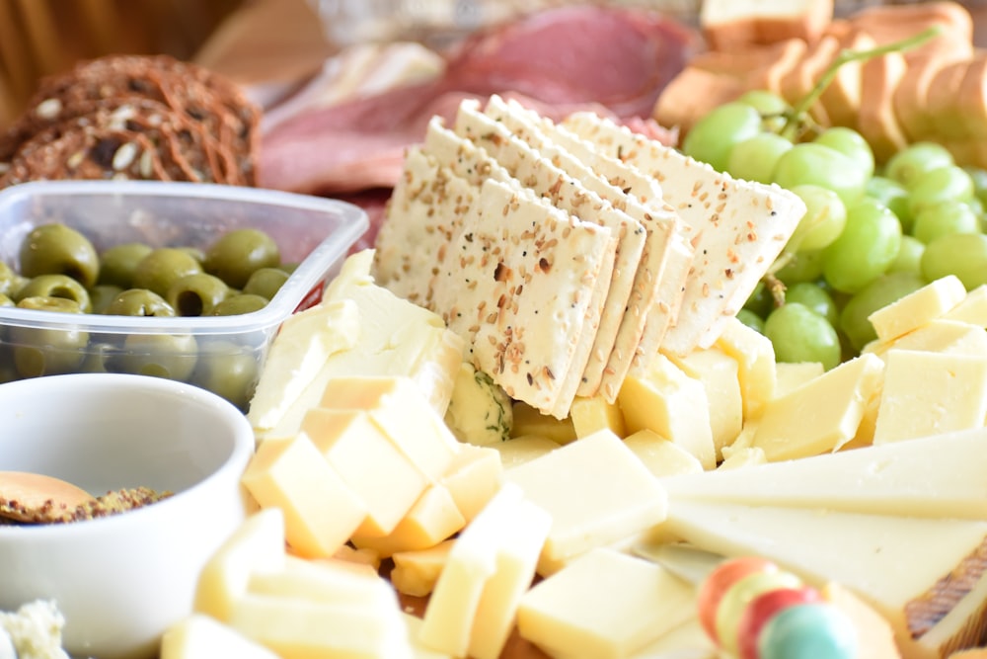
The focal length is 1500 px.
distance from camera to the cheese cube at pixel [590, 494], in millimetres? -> Roughly 298 millimetres.
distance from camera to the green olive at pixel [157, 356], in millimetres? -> Roughly 335 millimetres.
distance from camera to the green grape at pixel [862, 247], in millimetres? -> Roughly 372 millimetres.
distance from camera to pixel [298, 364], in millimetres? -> Roughly 326 millimetres.
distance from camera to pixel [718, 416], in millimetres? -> Roughly 334 millimetres.
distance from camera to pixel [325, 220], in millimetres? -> Roughly 408 millimetres.
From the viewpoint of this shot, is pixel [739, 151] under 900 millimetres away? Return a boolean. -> True
